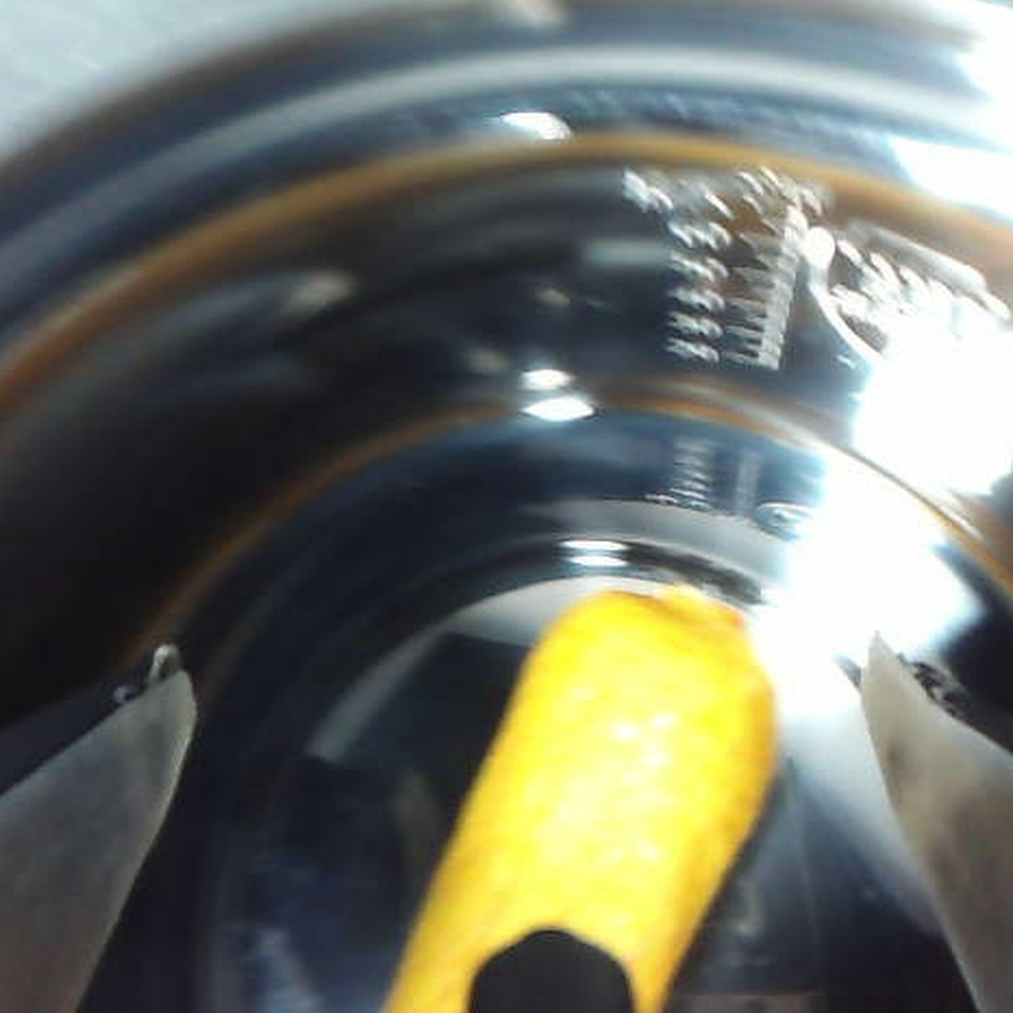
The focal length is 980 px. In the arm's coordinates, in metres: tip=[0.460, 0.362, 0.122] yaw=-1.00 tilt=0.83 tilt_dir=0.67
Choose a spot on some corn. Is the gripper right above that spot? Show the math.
Corn: pixel (614, 788)
Spot straight below the gripper: (544, 703)
Offset right in the image ≈ 0.012 m
Offset up in the image ≈ -0.021 m
Image right, in the arm's axes = (cos(yaw), sin(yaw)) = (cos(-1.00), sin(-1.00)) = (0.540, -0.841)
Image up, in the arm's axes = (-sin(yaw), cos(yaw)) = (0.841, 0.540)
Move = offset right × image right + offset up × image up = 0.012 × (0.540, -0.841) + (-0.021) × (0.841, 0.540) = (-0.011, -0.021) m
Goal = tip + move = (0.460, 0.362) + (-0.011, -0.021) = (0.449, 0.341) m
Distance to move = √((-0.011)² + (-0.021)²) = 0.024 m
Lined up (within 0.02 m)? 0.024 ≥ 0.02, so no
